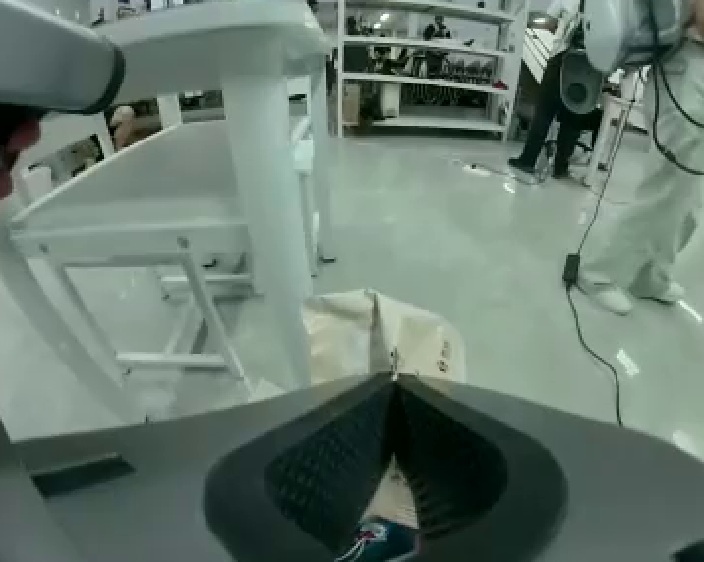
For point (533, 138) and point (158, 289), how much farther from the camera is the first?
Estimated 0.86 m.
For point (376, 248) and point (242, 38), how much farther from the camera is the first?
Estimated 1.09 m.
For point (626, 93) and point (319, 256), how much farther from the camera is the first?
Estimated 0.36 m.
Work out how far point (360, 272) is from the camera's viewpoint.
Point (360, 272) sits about 1.16 m away.
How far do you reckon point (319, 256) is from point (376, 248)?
It comes to 0.25 m.
